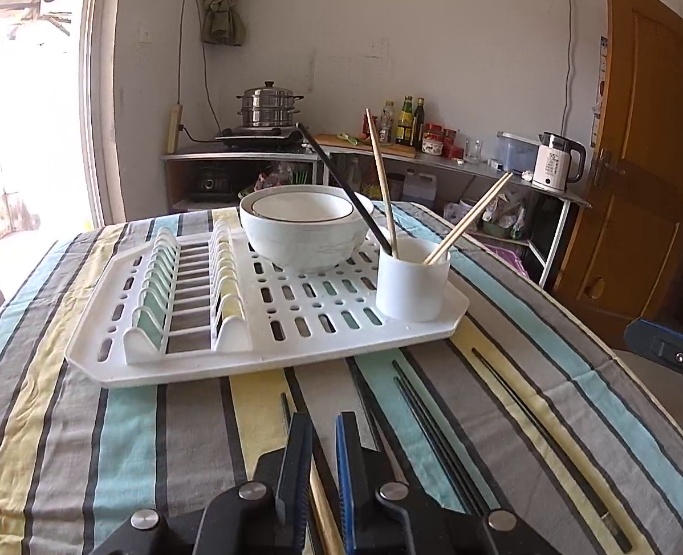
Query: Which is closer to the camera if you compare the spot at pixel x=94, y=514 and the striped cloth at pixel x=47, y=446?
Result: spot at pixel x=94, y=514
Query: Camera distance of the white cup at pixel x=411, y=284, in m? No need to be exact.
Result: 0.31
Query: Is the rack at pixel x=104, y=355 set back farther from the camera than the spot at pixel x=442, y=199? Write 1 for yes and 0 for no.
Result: 0
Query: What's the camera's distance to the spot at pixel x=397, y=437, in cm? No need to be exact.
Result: 22
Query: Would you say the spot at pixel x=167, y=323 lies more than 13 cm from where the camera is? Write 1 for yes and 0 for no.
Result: 1
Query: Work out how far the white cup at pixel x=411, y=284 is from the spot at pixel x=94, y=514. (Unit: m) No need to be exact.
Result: 0.30
